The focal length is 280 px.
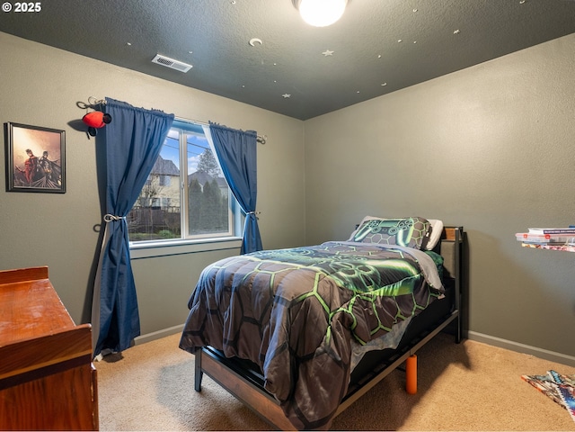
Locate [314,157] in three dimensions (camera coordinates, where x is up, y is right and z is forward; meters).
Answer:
(0.76, 0.35, 3.68)

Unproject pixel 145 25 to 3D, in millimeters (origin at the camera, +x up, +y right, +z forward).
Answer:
(1237, -921, 1833)

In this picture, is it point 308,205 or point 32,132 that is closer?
point 32,132

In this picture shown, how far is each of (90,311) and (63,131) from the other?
4.56 ft

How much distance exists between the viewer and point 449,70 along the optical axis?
2486 mm

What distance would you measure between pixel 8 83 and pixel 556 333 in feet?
14.0

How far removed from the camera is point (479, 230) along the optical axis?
2430 millimetres

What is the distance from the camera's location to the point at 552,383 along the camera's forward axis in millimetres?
1794

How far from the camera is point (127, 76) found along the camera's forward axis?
2.38 meters

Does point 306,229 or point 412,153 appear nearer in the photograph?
point 412,153

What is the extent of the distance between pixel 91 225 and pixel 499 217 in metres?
3.31

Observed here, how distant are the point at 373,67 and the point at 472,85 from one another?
2.85ft

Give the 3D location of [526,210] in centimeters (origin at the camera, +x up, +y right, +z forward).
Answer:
(5, 186, 220)

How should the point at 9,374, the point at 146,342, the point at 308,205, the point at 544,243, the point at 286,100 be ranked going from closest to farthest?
the point at 9,374 < the point at 544,243 < the point at 146,342 < the point at 286,100 < the point at 308,205

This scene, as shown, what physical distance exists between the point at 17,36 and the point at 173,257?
6.34 ft

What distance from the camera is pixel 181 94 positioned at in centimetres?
271

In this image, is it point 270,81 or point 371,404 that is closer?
point 371,404

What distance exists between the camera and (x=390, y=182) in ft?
9.68

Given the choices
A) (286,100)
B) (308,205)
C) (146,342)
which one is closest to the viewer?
(146,342)

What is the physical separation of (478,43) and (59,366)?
2886 mm

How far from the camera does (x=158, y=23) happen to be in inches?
71.5

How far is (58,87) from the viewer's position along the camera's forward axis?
2.08 metres

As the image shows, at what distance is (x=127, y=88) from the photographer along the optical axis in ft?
7.83
